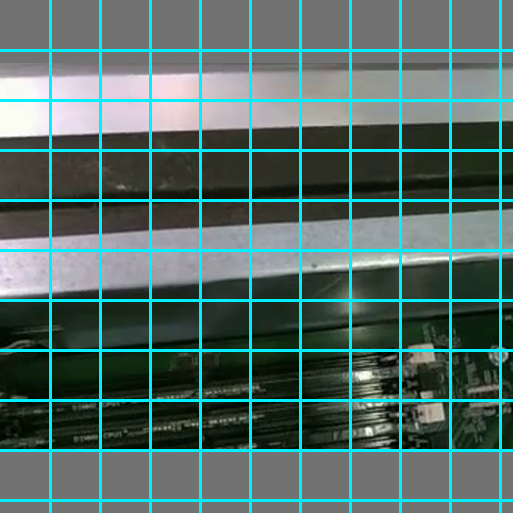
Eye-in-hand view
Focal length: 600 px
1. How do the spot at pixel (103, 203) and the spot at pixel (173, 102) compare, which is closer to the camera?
the spot at pixel (103, 203)
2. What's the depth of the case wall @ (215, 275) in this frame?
around 0.069 metres
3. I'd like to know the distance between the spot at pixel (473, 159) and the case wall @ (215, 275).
around 0.037 metres
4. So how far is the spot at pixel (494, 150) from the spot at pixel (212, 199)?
around 0.037 metres
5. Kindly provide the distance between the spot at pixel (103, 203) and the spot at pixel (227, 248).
around 0.015 metres
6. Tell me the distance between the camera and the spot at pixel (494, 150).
around 0.078 metres
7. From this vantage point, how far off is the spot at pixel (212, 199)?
around 0.071 metres
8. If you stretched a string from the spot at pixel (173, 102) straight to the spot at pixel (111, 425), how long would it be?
around 0.138 metres
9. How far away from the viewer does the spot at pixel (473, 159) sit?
around 0.077 metres
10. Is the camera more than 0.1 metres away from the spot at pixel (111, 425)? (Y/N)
Y
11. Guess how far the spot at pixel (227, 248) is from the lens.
around 0.070 metres
